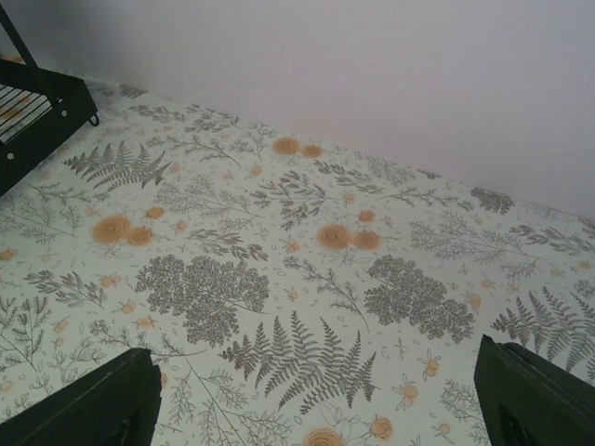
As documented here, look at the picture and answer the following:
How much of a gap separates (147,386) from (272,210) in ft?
1.428

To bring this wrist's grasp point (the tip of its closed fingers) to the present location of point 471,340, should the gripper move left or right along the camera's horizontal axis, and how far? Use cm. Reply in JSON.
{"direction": "right", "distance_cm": 17.6}

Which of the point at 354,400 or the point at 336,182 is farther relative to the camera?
the point at 336,182

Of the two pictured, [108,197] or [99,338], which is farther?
[108,197]

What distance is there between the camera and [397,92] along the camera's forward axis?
1.615ft

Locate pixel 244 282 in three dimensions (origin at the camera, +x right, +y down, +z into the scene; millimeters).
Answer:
(-59, 67, 459)

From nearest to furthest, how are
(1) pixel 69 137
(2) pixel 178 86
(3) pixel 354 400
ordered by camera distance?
(3) pixel 354 400 < (1) pixel 69 137 < (2) pixel 178 86

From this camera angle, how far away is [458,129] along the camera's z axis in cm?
49.1

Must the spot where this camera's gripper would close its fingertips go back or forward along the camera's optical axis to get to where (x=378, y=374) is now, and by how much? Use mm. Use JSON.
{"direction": "forward", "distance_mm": 293}

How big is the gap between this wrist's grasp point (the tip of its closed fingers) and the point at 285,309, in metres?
0.346

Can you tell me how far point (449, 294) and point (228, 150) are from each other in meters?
0.368

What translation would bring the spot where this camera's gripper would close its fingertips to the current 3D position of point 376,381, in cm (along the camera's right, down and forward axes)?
(7.0, 12.0, 29.0)

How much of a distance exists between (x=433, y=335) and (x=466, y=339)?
0.111ft

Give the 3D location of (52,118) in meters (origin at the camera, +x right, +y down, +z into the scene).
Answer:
(-0.337, -0.144, 0.565)

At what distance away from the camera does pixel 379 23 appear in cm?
43.8

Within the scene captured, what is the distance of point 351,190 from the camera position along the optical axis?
543mm

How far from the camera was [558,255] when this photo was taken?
0.467 m

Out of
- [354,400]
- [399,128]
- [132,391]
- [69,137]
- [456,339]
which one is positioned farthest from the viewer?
[69,137]

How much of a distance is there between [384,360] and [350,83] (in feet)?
1.112

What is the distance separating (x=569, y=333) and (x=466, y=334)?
112mm

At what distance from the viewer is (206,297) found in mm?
448

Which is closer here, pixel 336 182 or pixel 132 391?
pixel 132 391

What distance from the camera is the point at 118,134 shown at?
0.630 metres

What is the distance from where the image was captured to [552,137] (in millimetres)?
446

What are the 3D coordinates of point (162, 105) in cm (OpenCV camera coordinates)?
(-22.3, -19.5, 67.3)

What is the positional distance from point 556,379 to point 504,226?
0.481 metres

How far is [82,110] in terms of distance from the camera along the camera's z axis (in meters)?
0.609
